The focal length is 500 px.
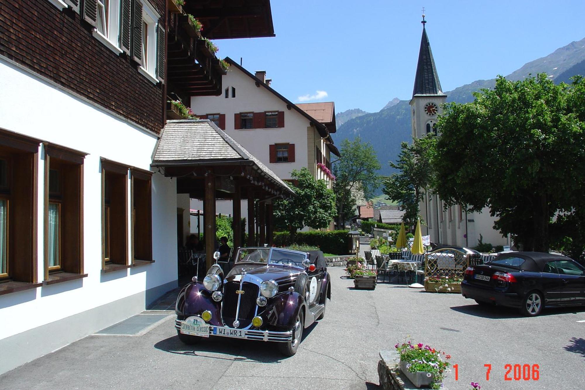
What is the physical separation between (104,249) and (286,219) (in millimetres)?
20291

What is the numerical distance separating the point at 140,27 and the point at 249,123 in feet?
82.8

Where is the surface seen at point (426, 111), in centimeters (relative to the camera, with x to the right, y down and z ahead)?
(1626, -1013, 6062)

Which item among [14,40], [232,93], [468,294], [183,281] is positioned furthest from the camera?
[232,93]

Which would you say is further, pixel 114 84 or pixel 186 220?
pixel 186 220

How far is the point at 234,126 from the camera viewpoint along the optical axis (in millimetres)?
36250

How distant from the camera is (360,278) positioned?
15.7 meters

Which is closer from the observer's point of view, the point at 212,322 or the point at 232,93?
the point at 212,322

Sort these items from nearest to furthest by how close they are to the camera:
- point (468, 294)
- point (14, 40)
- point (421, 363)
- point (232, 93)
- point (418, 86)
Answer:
1. point (421, 363)
2. point (14, 40)
3. point (468, 294)
4. point (232, 93)
5. point (418, 86)

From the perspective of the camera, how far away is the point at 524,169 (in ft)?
54.5

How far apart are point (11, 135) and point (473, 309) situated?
10.4 metres

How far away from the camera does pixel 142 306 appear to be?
10438 millimetres

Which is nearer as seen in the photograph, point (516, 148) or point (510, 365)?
point (510, 365)

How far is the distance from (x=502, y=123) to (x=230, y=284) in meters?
13.5

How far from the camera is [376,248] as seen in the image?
28109 mm

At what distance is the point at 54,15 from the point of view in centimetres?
743

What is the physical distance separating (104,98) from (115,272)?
322cm

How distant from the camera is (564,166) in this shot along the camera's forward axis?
16.5 m

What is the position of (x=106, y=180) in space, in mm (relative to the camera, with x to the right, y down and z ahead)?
(-3646, -281, 9773)

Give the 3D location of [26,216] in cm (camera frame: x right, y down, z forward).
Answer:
(-356, 29, 668)

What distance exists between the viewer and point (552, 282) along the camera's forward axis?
11.0 metres

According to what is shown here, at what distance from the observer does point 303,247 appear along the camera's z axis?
87.0 ft

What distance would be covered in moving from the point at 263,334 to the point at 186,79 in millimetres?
11054
